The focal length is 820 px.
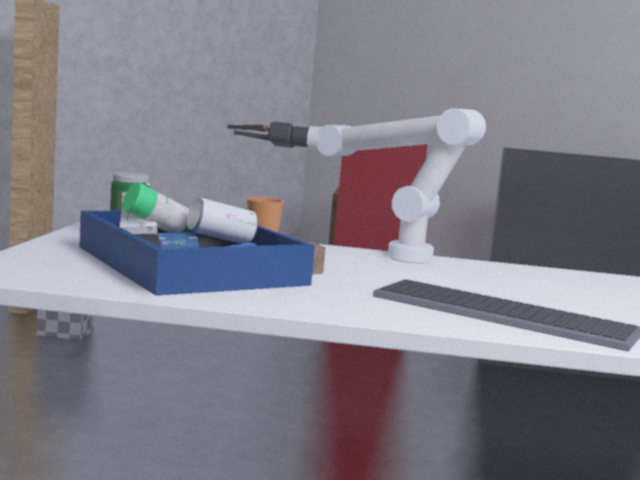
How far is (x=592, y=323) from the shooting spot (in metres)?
1.330

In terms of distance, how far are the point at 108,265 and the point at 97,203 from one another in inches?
124.56

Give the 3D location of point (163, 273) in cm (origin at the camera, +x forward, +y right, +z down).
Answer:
(132.7, -25.2, 5.4)

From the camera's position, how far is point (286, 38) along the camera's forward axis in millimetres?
5096

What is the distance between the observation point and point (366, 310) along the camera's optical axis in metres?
1.354

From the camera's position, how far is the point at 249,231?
1572 millimetres

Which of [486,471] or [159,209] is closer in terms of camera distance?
[159,209]

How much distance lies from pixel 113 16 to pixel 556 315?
3640 millimetres

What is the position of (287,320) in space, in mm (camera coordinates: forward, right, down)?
(1265, -50, 124)

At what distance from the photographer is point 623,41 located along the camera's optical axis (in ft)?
11.587

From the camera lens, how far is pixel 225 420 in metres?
2.642

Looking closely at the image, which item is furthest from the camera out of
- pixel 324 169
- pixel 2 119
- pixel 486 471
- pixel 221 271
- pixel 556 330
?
pixel 324 169

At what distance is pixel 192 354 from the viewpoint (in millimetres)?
3261

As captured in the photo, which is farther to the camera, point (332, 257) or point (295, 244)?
point (332, 257)

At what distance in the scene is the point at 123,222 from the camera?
155.8 cm

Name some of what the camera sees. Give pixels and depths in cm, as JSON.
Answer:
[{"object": "keyboard", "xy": [513, 314], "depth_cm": 134.3}, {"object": "can", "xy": [222, 221], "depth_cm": 154.1}]

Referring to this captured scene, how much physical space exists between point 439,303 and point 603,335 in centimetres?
26.7

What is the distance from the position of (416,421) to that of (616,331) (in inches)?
61.39
